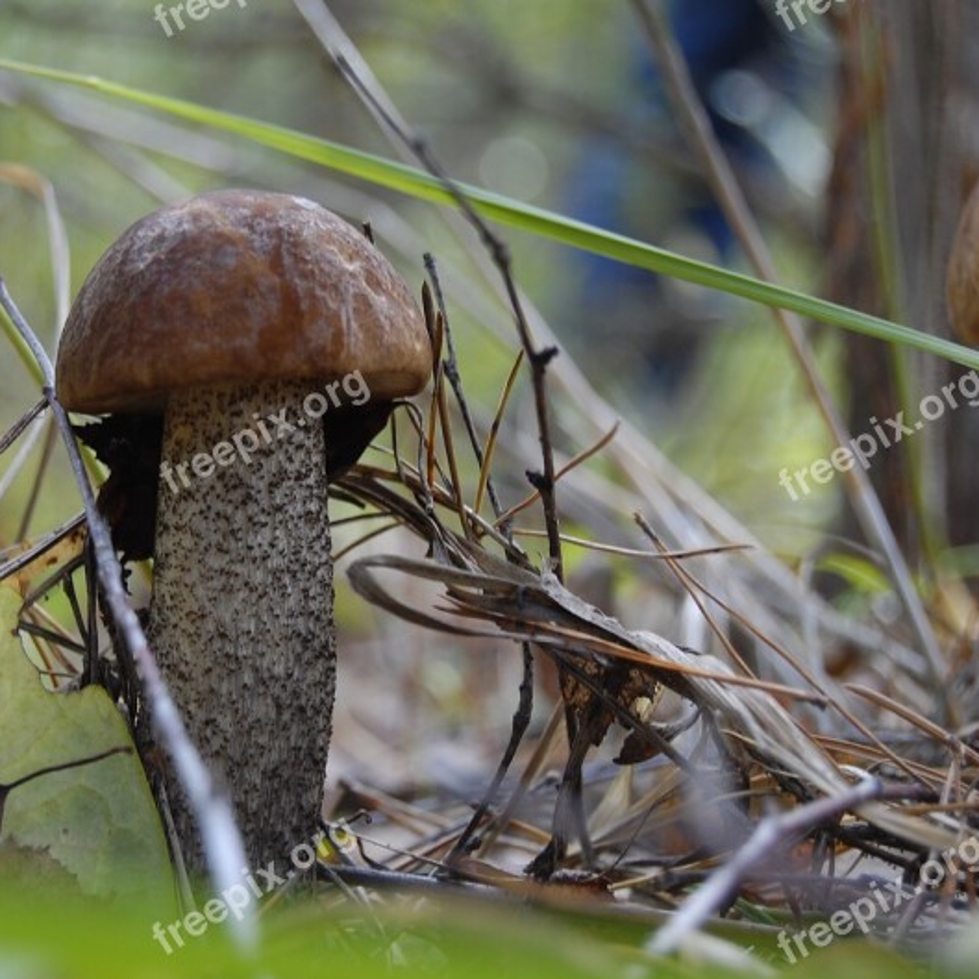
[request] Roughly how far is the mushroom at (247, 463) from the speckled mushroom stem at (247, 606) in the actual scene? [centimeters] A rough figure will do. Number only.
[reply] 3
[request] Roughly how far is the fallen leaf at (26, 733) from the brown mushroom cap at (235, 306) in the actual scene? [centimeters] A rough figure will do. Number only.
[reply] 8
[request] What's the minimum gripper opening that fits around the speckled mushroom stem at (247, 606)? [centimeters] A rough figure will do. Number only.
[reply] 3
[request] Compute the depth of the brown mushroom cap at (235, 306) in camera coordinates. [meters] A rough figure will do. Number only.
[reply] 0.28
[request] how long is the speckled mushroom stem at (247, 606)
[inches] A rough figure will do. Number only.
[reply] 4
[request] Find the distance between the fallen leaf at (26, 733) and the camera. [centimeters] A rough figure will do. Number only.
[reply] 28
